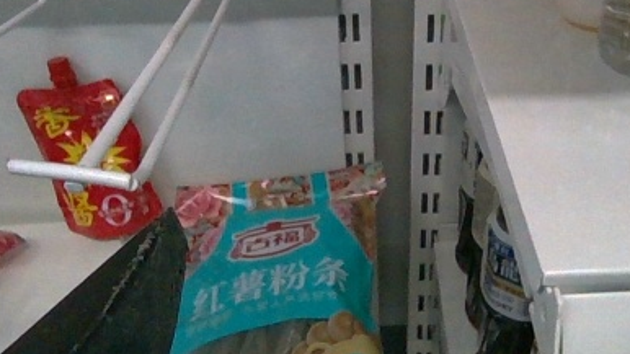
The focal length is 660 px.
To reach the teal snack packet at x=288, y=341, the hand has to go left.
From the viewpoint of this photo, the teal snack packet at x=288, y=341 is 46.2 centimetres away.
In the gripper frame, the vertical correction needed to align with the teal snack packet at x=288, y=341 is 31.3 centimetres down.
